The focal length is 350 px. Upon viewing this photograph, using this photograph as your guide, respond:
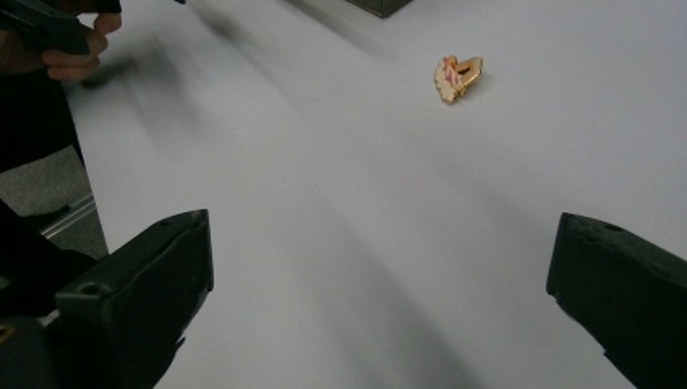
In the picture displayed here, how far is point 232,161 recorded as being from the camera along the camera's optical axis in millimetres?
246

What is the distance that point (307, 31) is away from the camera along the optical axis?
0.306 meters

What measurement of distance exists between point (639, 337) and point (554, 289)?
20 mm

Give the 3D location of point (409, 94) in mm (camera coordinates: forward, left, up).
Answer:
(236, -44, 67)

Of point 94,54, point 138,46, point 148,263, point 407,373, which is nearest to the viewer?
point 148,263

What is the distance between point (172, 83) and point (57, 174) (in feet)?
4.645

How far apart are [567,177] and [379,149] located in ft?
0.334

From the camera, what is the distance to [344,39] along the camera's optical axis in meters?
0.286

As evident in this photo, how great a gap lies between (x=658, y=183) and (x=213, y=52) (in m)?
0.338

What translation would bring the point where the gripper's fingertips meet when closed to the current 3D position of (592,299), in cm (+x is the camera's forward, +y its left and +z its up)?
(-3.5, -4.6, -1.7)

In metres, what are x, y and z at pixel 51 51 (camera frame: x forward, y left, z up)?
(0.285, 0.238, 0.117)

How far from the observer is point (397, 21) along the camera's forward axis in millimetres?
281

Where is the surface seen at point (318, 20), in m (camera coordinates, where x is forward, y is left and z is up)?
(0.310, 0.022, 0.154)

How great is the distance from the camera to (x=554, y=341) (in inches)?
5.65

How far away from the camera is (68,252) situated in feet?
1.426

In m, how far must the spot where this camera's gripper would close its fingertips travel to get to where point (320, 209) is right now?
0.097

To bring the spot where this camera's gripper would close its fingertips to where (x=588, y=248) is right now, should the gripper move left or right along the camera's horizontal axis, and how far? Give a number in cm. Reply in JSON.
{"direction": "right", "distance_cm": 4.5}

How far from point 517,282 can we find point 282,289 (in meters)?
0.115

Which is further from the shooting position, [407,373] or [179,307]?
[407,373]

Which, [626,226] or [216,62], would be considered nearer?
[626,226]

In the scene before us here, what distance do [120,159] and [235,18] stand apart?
0.178 meters

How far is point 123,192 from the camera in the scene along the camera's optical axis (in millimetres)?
256

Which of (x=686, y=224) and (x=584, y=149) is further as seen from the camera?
(x=584, y=149)

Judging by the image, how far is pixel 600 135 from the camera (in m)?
0.185

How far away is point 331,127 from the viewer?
9.40 inches

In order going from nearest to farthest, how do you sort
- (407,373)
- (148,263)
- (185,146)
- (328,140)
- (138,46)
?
(148,263)
(407,373)
(328,140)
(185,146)
(138,46)

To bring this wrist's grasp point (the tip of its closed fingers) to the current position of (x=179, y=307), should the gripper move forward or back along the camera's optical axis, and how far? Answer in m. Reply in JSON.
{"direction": "back", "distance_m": 0.048}
